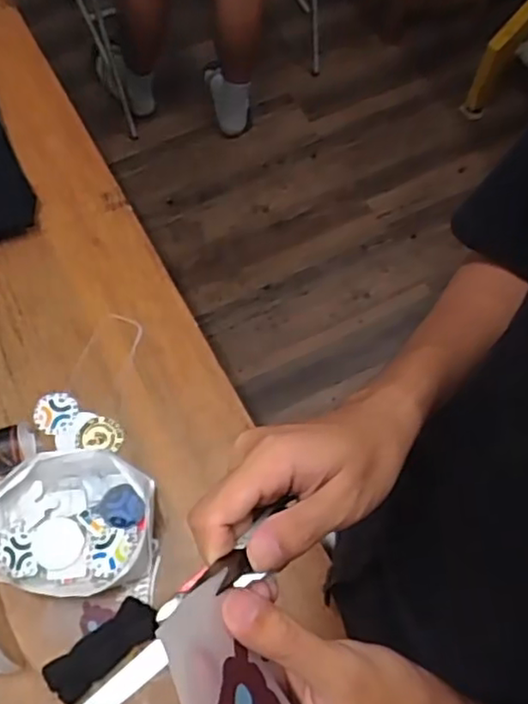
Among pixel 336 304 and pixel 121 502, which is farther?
pixel 336 304

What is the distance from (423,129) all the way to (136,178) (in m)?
0.874

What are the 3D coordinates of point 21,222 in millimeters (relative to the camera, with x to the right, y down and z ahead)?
(-339, -178, 951)

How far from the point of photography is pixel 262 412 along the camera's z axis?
5.352 feet

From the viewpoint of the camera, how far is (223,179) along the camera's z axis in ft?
6.496

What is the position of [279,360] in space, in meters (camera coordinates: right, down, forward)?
(0.040, 0.026, 1.753)

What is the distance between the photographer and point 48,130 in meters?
1.024

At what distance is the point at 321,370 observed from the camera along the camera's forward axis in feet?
5.783

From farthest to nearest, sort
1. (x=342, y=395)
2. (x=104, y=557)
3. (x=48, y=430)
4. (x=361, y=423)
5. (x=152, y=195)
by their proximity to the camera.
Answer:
(x=152, y=195) > (x=342, y=395) > (x=48, y=430) > (x=104, y=557) > (x=361, y=423)

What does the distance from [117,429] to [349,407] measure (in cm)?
53.2

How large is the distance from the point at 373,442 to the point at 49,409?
60.1 cm

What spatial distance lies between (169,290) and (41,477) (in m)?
0.314

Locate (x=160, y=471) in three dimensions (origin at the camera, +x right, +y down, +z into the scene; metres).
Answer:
(-0.127, 0.148, 0.805)

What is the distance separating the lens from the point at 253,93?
2.137 metres

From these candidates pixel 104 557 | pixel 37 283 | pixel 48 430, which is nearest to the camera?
pixel 104 557

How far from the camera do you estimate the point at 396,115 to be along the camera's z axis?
7.091ft

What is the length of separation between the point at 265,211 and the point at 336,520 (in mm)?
1726

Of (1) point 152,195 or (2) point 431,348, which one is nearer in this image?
(2) point 431,348

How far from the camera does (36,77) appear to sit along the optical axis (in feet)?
3.559

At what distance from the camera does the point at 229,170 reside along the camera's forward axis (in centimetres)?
199.4

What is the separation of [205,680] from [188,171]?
188.1 cm

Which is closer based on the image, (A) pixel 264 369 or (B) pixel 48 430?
(B) pixel 48 430

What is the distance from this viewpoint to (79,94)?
78.42 inches
